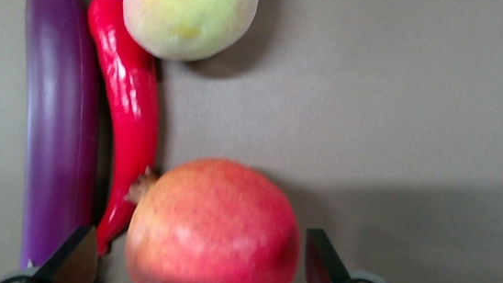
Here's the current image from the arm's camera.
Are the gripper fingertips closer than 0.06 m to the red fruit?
yes
